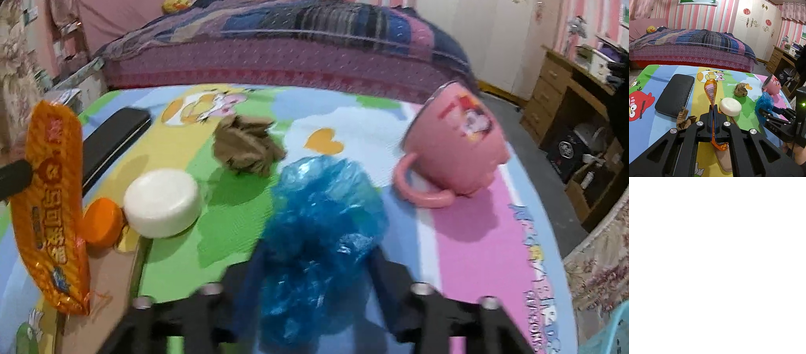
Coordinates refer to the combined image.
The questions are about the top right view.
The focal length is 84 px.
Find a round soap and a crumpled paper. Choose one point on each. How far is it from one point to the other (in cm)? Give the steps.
Round soap: at (730, 107), depth ≈ 20.5 cm
Crumpled paper: at (684, 119), depth ≈ 14.7 cm
Difference in the image plane ≈ 10.1 cm
Depth difference = 20.5 - 14.7 = 5.8 cm
Total distance = √(difference in the image plane² + depth difference²) = √(10.1² + 5.8²) = 11.6 cm
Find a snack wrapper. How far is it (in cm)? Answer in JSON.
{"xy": [710, 91], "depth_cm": 12.4}
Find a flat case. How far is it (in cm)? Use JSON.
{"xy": [675, 95], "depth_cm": 21.5}
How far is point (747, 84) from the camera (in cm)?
33.1
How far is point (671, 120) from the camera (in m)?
0.17
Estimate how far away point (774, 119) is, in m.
0.15
